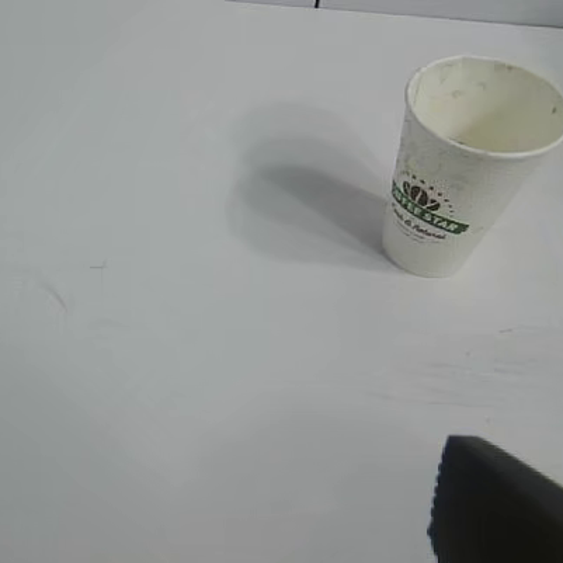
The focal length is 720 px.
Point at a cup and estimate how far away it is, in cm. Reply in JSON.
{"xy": [483, 118], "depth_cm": 45.3}
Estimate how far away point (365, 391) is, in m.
0.430
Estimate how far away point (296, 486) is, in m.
0.393
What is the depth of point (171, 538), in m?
0.375
